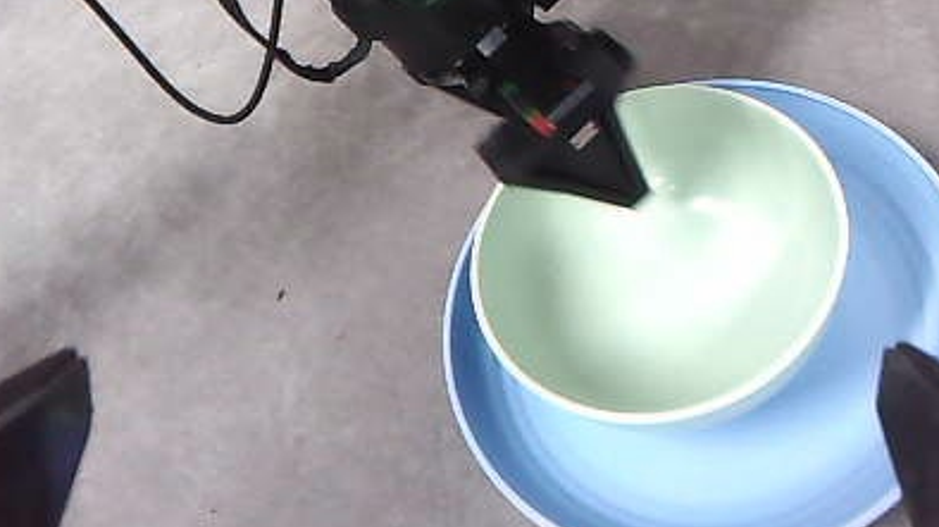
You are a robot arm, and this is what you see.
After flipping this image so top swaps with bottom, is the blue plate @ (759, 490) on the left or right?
right

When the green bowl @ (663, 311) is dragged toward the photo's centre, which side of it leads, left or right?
left

